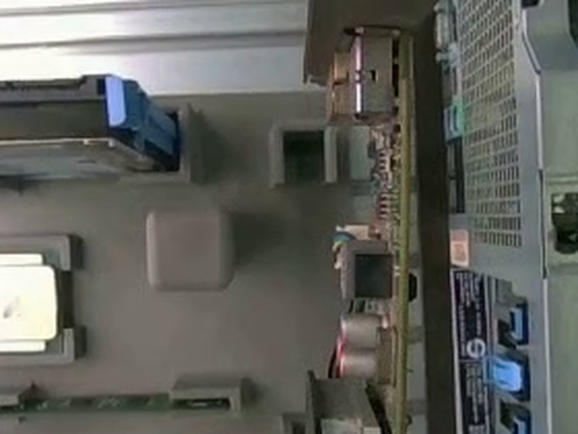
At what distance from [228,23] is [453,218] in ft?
0.512

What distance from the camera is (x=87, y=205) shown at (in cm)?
42.7

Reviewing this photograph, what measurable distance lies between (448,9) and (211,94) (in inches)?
5.05

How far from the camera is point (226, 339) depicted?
0.430m

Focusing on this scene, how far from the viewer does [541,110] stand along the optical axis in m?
0.264

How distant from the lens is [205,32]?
0.435 meters

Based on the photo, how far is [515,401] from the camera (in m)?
0.304

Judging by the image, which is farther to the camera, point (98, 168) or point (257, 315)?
point (257, 315)

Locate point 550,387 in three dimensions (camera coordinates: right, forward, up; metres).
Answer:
(0.087, 0.264, -0.056)

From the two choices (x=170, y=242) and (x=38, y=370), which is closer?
(x=170, y=242)

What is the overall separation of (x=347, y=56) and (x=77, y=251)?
0.310 m

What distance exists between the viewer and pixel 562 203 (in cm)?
26.5

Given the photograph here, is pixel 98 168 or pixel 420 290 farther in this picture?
pixel 420 290

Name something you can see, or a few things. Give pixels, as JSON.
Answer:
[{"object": "gpu", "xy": [378, 288]}]

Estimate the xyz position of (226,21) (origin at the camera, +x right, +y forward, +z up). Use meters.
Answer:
(-0.033, 0.435, 0.103)

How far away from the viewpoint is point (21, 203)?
425 mm

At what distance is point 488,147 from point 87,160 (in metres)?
0.164

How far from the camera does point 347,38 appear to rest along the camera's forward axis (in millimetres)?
142
